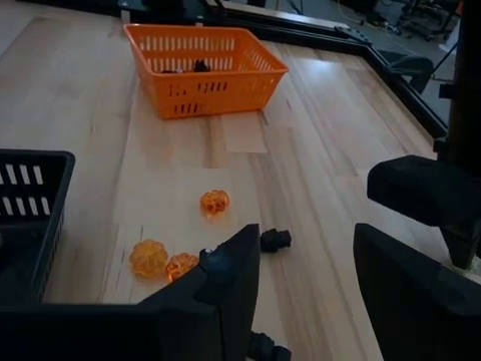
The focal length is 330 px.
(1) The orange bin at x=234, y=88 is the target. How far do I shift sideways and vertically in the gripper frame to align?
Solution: 0.053 m left, 0.027 m up.
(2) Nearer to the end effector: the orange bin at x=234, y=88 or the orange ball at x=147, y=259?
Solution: The orange ball.
